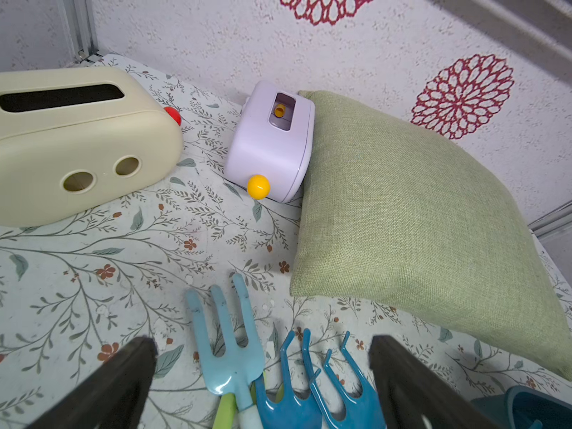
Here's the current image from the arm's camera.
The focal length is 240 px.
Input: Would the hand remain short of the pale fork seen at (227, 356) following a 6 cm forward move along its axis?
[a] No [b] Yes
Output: b
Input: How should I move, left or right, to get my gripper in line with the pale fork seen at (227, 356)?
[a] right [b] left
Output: b
